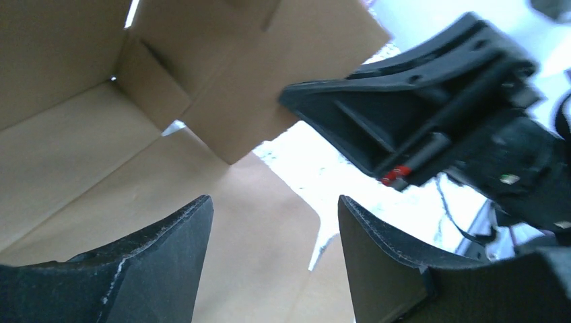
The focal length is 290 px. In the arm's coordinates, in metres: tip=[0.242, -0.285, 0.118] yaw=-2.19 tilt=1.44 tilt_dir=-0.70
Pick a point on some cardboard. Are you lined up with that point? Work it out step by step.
Cardboard: at (203, 62)
Going straight down, the gripper lands at: (201, 250)
Gap right in the image ~ -0.044 m
Gap up in the image ~ 0.100 m
Image right, in the arm's axes = (cos(yaw), sin(yaw)) = (cos(-2.19), sin(-2.19)) = (-0.580, -0.814)
Image up, in the arm's axes = (-sin(yaw), cos(yaw)) = (0.814, -0.580)
Move = gap right * image right + gap up * image up = -0.044 * (-0.580, -0.814) + 0.100 * (0.814, -0.580) = (0.107, -0.022) m
Target = tip + move = (0.242, -0.285) + (0.107, -0.022) = (0.349, -0.307) m
Length of the move = sqrt(0.107**2 + (-0.022)**2) = 0.109 m
Lined up (within 0.02 m)? 0.109 >= 0.02, so no
